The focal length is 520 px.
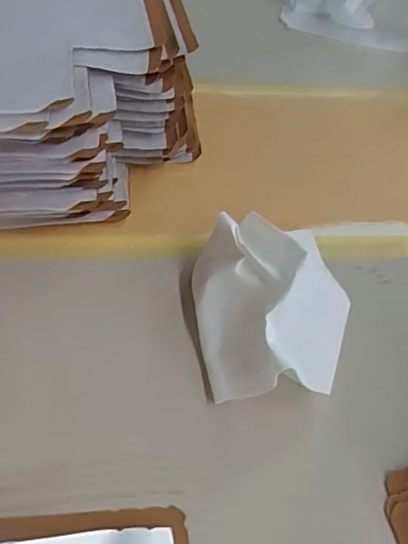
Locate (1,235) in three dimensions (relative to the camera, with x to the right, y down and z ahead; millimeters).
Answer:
(-124, -22, 314)

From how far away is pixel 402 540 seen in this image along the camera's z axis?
0.248 m

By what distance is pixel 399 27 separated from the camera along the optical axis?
513 millimetres

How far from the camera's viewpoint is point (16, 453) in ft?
0.813

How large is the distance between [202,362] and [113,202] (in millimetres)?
118

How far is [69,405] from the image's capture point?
0.264 metres

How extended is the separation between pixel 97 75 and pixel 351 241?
0.630 feet

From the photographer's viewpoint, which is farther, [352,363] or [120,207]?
[120,207]

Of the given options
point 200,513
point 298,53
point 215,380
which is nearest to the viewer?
point 200,513

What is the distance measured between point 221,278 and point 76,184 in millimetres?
101

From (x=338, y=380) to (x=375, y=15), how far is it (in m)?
0.400

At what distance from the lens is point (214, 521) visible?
24.2 centimetres

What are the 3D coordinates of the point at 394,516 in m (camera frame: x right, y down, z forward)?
(0.086, 0.111, 0.253)

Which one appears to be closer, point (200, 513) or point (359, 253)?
point (200, 513)

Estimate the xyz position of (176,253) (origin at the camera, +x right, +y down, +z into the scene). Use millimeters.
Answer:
(-17, -12, 325)

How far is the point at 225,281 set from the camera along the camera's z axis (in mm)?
288

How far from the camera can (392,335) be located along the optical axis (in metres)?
0.311

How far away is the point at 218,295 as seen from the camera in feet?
0.946

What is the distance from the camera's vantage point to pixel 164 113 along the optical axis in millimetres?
332

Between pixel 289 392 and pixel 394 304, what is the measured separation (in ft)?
0.300

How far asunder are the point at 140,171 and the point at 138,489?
0.675ft

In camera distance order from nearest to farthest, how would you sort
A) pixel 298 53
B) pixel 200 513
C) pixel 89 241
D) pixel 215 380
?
pixel 200 513
pixel 215 380
pixel 89 241
pixel 298 53
